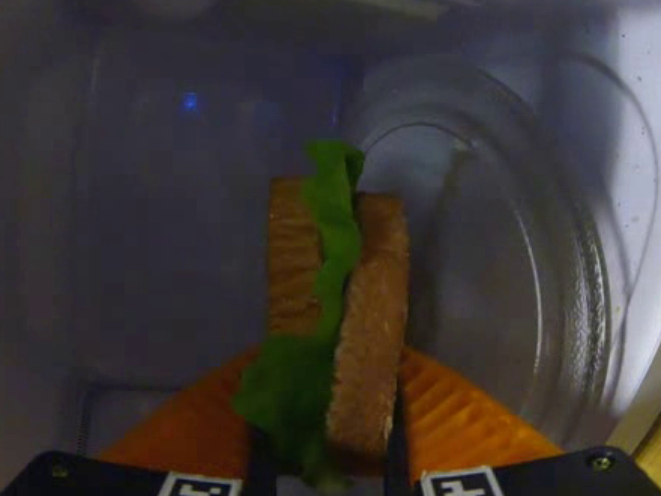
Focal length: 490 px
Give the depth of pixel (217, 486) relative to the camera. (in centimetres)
7.3
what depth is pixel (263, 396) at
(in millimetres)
103
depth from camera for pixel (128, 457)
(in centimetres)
8.3
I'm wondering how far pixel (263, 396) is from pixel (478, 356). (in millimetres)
100
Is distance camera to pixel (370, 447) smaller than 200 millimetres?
yes
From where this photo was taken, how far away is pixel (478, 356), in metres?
0.174
